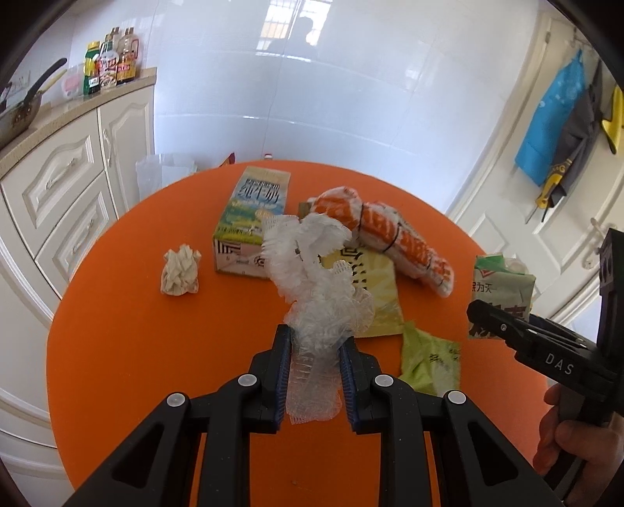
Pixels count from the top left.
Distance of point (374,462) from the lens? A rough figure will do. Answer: about 13 cm
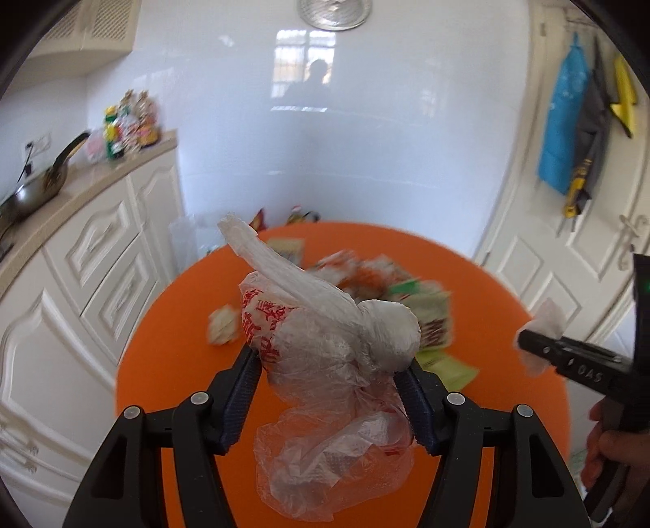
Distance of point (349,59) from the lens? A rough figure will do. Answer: about 68 cm
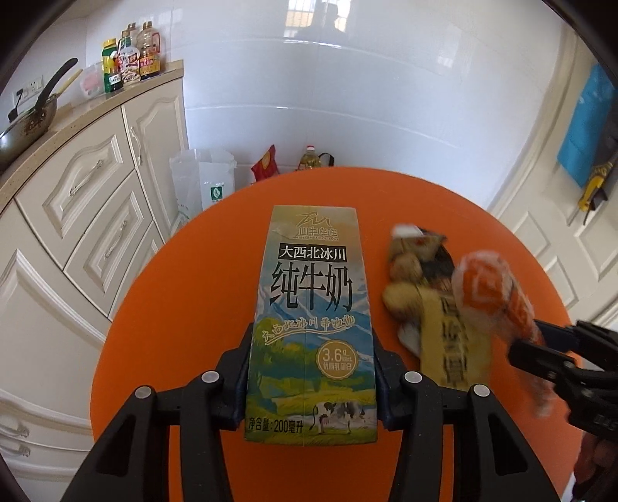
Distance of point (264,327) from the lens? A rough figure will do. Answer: about 9 cm
